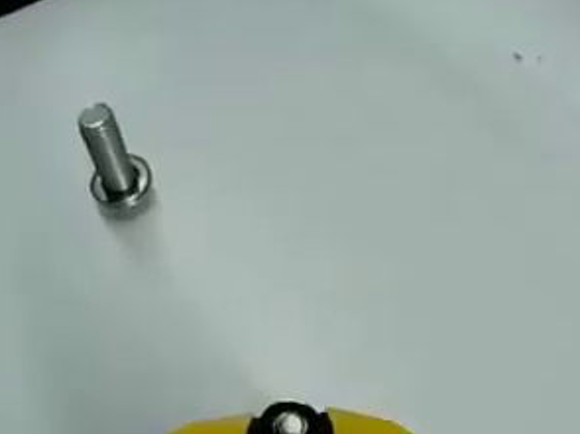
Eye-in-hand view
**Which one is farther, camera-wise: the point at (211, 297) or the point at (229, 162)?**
The point at (229, 162).

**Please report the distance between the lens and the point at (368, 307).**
0.206 m.

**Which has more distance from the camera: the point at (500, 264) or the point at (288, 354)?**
The point at (500, 264).

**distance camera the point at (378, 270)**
0.219 m.

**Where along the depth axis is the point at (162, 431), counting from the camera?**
0.165 m.

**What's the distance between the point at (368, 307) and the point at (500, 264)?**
0.089 m.

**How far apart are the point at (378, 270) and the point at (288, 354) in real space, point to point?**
0.067 m.

